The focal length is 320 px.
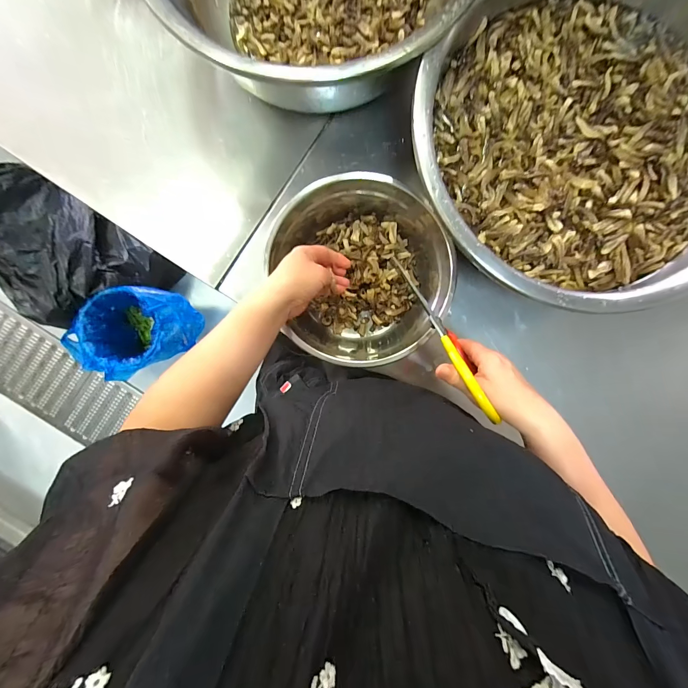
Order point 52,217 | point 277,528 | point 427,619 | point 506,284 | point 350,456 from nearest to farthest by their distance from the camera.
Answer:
point 427,619, point 277,528, point 350,456, point 506,284, point 52,217

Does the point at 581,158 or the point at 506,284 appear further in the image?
the point at 581,158

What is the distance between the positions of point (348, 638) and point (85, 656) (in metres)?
0.098

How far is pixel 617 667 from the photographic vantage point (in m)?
0.156

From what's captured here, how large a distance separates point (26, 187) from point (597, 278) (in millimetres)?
1438

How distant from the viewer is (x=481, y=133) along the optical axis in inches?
15.79

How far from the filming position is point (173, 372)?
306 millimetres

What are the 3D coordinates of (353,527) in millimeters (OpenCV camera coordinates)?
(5, 96, 164)

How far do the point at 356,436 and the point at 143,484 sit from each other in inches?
5.06

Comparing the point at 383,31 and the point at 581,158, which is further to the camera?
the point at 383,31

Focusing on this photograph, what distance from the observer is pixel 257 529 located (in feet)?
0.523

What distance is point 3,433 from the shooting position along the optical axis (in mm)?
1268

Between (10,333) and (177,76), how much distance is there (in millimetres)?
1330

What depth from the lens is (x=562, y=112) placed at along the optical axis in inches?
15.96

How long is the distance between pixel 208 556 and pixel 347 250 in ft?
1.328

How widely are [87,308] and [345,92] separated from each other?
991mm

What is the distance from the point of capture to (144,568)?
145 mm

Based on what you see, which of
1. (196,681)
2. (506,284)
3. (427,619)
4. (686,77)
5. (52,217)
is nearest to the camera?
(196,681)

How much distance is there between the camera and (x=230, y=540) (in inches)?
5.95

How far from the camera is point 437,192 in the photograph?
0.357 metres

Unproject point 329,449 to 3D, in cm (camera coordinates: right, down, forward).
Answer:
(-0.9, 6.9, 20.5)

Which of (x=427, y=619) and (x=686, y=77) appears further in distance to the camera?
(x=686, y=77)

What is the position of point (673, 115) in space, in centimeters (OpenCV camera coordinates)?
(42.3, -29.3, 40.4)
